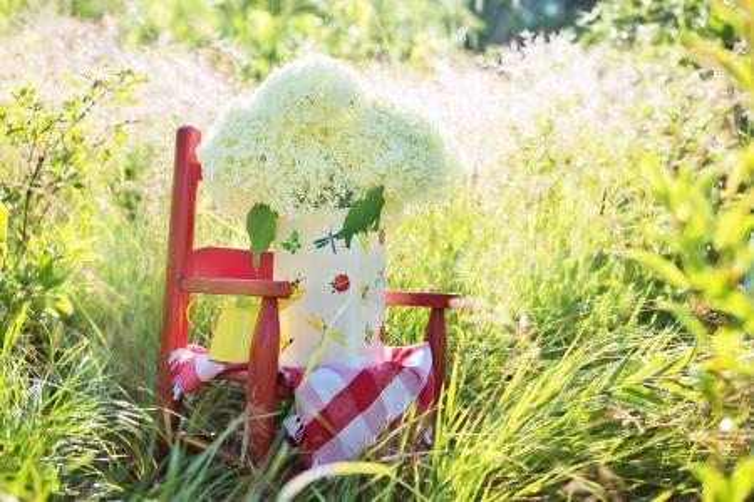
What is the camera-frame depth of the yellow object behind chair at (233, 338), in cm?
246.1
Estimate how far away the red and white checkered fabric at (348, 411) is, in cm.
235.5
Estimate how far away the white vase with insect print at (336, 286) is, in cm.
242.8
